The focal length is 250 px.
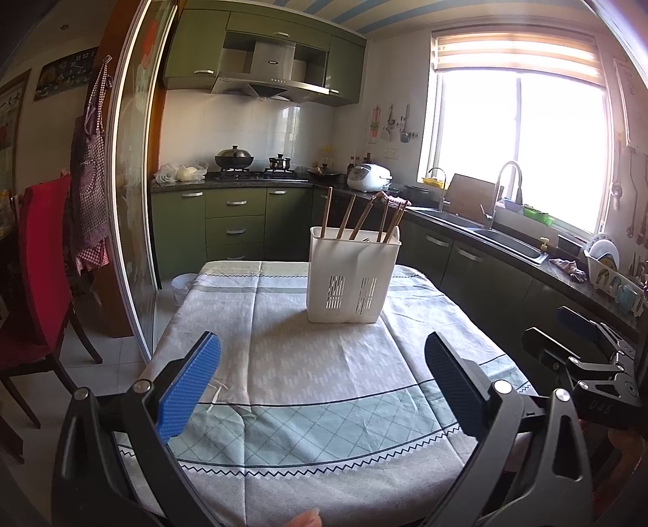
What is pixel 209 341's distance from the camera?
101 mm

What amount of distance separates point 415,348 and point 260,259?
5.810 ft

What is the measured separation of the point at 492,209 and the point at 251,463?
151.0 cm

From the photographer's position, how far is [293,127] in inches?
86.71

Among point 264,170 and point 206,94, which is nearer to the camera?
point 206,94

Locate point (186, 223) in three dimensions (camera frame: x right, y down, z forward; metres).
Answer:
(-0.970, -0.299, 1.583)

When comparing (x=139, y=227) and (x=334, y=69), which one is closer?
(x=139, y=227)

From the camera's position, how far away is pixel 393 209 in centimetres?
128.6

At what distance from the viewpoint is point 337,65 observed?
5.670 feet

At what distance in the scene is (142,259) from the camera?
116.7cm

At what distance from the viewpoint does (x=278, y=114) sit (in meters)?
2.065

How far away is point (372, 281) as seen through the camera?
0.410 metres

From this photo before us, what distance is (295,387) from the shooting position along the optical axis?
299 millimetres

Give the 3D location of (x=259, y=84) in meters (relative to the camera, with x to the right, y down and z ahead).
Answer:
(-0.492, -1.434, 1.550)

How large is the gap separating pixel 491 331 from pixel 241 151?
2020 millimetres

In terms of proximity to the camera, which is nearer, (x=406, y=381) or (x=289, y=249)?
(x=406, y=381)

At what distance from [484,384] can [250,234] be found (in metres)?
1.935
